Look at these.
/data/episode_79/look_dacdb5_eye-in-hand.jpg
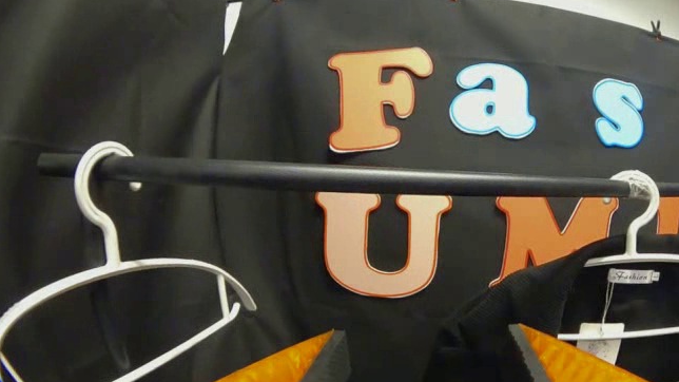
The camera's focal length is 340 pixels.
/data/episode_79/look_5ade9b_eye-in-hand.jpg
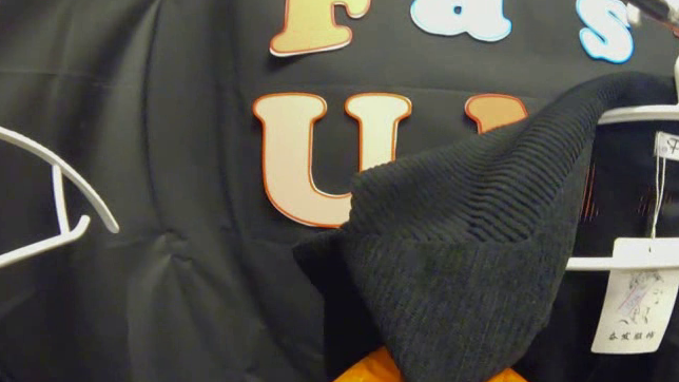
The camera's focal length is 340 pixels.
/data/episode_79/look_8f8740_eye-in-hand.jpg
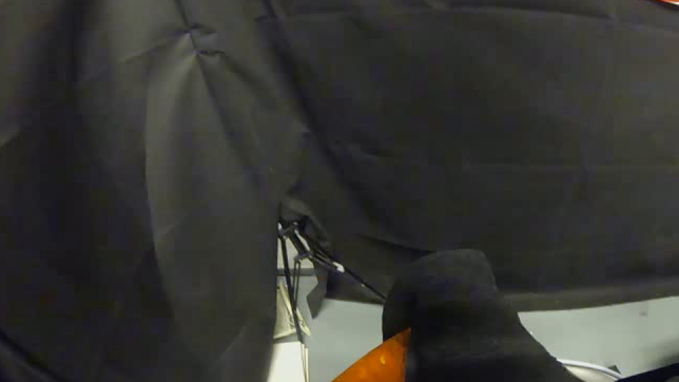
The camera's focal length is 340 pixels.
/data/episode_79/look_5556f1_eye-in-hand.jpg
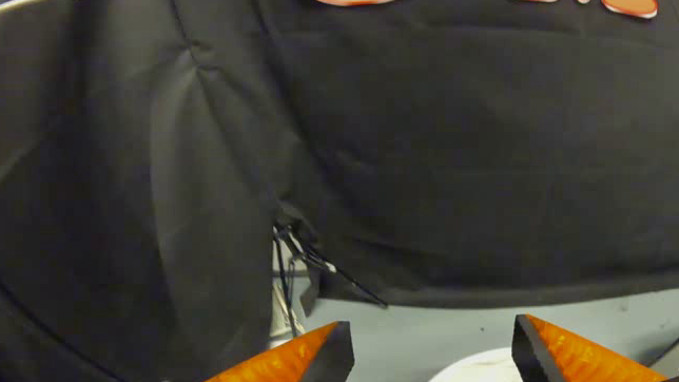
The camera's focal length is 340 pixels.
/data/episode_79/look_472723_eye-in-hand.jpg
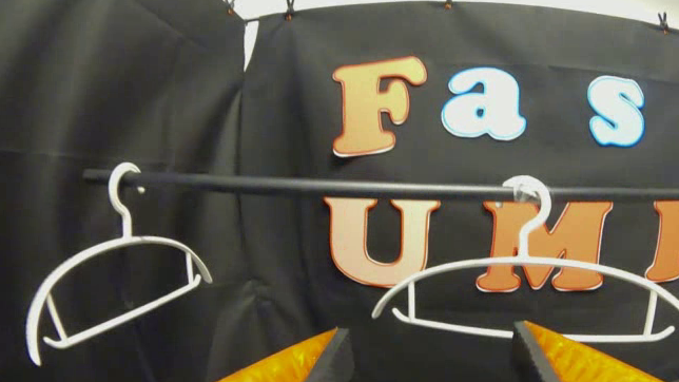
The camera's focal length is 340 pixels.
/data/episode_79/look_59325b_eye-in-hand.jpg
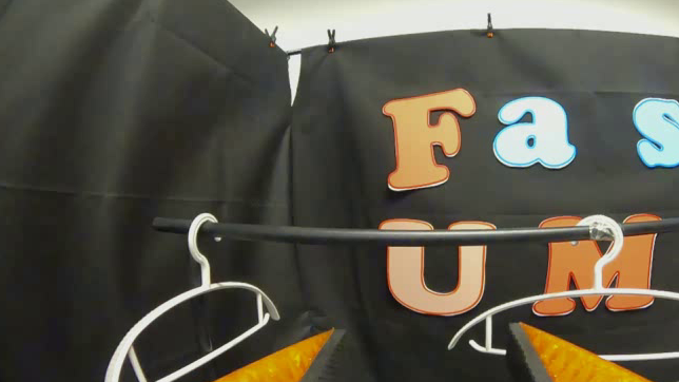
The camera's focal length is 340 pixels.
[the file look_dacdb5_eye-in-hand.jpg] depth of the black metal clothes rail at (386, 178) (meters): 0.210
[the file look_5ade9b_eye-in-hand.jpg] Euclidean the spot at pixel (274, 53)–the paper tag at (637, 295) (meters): 0.769
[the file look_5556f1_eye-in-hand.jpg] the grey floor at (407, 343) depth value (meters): 1.039
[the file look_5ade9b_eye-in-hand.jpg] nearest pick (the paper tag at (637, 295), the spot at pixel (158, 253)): paper tag at (637, 295)
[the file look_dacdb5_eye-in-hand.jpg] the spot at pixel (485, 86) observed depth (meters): 0.838
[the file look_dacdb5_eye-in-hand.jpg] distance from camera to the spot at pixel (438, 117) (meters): 0.848
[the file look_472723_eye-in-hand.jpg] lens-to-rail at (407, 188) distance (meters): 0.309
